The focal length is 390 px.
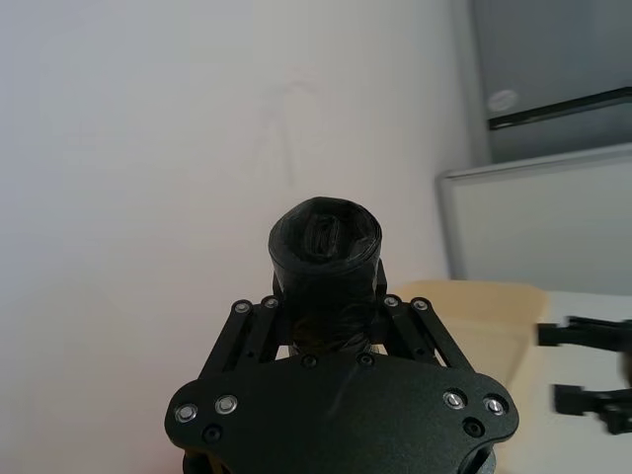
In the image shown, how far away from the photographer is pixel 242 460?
91 millimetres

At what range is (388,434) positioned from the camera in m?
0.095

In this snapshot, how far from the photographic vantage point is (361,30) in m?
0.636

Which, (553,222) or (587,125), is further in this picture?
(587,125)

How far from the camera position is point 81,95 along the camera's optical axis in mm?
340

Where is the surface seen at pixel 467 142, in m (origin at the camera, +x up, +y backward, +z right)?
(0.242, -0.977, 0.385)

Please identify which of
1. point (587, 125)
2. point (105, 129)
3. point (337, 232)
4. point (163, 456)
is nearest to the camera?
point (337, 232)

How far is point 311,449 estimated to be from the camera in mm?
92

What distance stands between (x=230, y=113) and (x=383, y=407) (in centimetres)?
41.6

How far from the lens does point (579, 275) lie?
2.494ft

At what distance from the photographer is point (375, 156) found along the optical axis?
679 mm

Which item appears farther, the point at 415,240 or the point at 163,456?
the point at 415,240

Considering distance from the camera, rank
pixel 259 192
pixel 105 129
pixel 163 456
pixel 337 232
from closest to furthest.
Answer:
pixel 337 232 → pixel 105 129 → pixel 163 456 → pixel 259 192

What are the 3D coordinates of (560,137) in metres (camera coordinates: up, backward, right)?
(0.229, -0.876, 0.558)

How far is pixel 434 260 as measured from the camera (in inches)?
33.87

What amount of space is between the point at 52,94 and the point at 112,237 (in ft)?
0.435

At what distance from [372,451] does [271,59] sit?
49.5cm

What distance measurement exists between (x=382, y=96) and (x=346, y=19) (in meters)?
0.142

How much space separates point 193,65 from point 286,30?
16.3 centimetres

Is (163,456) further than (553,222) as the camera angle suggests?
No

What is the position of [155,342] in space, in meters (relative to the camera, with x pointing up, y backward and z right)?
(-0.108, -0.404, -0.166)

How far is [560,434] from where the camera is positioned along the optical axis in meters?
0.405

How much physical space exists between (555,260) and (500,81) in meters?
0.435
